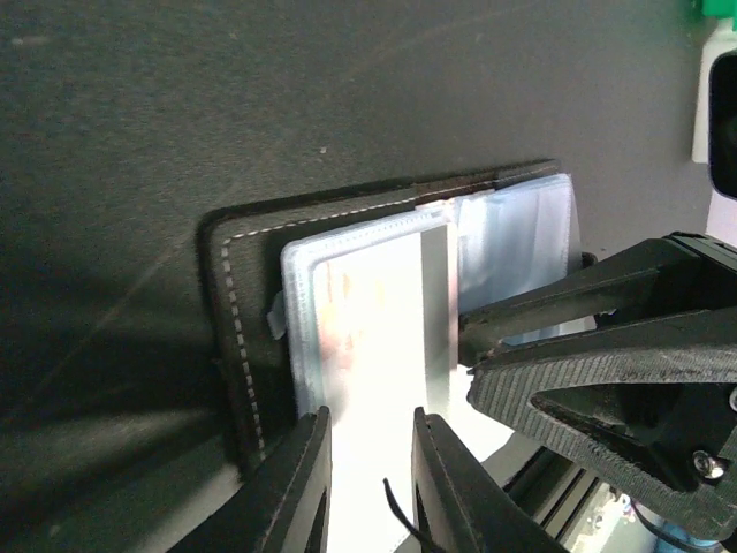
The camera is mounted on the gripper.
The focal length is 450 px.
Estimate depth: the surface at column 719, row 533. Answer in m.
0.120 meters
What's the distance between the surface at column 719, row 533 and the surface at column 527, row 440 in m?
0.106 meters
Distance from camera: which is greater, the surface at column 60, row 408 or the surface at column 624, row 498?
the surface at column 624, row 498
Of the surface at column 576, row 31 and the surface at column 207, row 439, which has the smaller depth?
the surface at column 207, row 439
